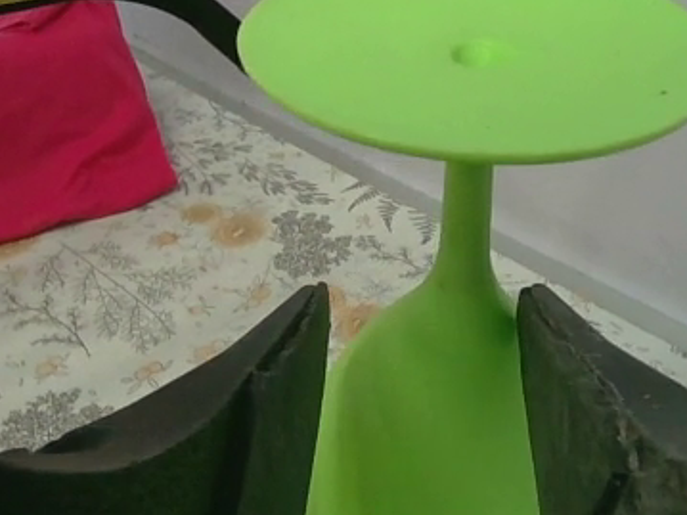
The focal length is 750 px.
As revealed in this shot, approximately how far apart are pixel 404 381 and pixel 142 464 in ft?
0.311

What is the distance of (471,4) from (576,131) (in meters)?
0.042

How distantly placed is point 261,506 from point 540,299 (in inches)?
2.44

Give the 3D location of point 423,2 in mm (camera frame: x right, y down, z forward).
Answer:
(14, -44, 125)

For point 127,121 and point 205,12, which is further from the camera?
point 127,121

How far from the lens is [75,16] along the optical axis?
608 millimetres

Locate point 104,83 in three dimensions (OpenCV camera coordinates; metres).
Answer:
(-0.191, -0.140, 0.616)

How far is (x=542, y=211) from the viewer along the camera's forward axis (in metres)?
0.519

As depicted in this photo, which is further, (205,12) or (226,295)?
(226,295)

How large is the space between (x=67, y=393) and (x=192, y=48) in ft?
1.509

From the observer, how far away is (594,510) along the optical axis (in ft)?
0.269

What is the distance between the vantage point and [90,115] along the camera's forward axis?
0.614 m

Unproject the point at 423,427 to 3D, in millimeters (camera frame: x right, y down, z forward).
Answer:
(16, 33, 147)

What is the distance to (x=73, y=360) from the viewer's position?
478mm

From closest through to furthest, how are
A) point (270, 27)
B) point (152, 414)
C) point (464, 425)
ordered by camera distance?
point (152, 414)
point (270, 27)
point (464, 425)

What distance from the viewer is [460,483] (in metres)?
0.146

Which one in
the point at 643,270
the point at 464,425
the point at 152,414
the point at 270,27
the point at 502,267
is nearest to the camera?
the point at 152,414

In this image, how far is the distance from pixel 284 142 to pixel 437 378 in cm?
55.0

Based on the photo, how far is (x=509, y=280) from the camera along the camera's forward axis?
0.499 metres

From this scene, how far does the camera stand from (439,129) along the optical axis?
96 mm

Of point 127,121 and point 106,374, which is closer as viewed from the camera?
point 106,374

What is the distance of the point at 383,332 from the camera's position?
15.6 centimetres

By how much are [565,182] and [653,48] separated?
1.294 ft
